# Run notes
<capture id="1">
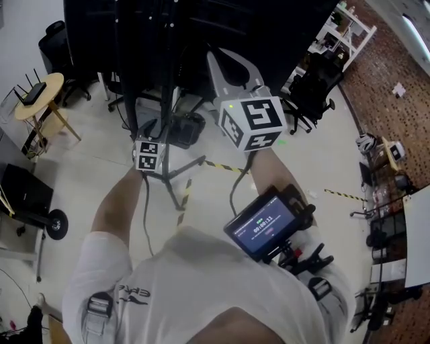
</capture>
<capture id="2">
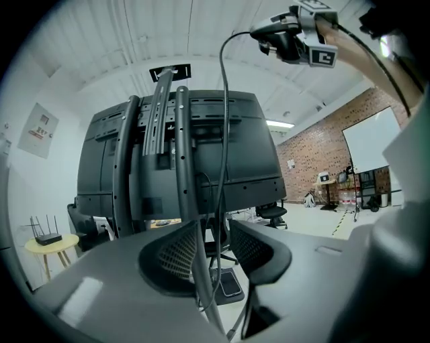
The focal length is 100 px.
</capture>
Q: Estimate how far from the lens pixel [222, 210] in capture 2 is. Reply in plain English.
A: The camera's distance to pixel [222, 210] in capture 2 comes out to 34.6 cm.
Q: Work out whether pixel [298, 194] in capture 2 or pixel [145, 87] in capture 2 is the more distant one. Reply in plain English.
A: Given pixel [298, 194] in capture 2 and pixel [145, 87] in capture 2, the farther one from the lens is pixel [298, 194] in capture 2.
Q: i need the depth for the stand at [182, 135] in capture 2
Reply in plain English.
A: Looking through the camera, the stand at [182, 135] in capture 2 is about 27.0 cm away.
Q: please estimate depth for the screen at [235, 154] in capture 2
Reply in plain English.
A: The image puts the screen at [235, 154] in capture 2 at a depth of 41.9 cm.
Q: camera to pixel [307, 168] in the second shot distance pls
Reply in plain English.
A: By my estimate, pixel [307, 168] in the second shot is 258.5 cm from the camera.
